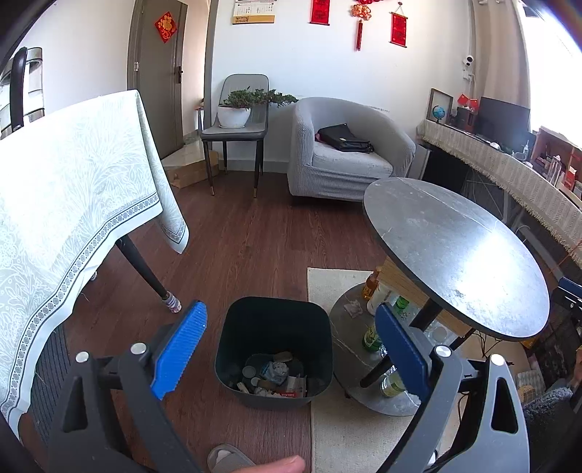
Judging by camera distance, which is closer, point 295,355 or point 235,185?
point 295,355

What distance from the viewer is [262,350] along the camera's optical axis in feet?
2.06

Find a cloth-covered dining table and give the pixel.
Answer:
[73, 203]

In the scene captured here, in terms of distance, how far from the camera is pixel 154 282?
1.995 ft

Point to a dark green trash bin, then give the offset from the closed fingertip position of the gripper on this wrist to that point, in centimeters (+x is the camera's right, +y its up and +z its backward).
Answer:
(236,334), offset (-12.9, -19.7, -38.1)

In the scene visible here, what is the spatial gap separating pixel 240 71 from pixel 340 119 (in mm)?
848

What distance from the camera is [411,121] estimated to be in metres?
1.46

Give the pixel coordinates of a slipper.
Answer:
(228, 458)

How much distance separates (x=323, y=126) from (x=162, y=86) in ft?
6.07

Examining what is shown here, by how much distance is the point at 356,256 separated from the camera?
105.7 cm

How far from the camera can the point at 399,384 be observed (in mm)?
379

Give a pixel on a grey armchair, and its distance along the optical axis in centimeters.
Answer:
[346, 153], 119.3 centimeters

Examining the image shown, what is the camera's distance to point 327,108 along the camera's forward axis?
1.37 meters

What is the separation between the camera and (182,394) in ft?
1.62

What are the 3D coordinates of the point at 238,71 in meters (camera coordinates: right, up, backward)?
(-0.384, 1.283, -1.306)

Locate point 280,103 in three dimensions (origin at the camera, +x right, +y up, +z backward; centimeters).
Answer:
(-5.9, 92.2, -129.1)

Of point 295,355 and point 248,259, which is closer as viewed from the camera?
point 295,355

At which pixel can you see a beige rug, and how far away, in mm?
(349, 429), 450 mm

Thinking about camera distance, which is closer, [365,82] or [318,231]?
[318,231]

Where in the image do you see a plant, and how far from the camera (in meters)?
(236, 120), 1.251 meters

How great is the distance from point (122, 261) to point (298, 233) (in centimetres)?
92.8

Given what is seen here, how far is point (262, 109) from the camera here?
1.38 metres

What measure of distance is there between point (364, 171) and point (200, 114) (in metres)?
2.79
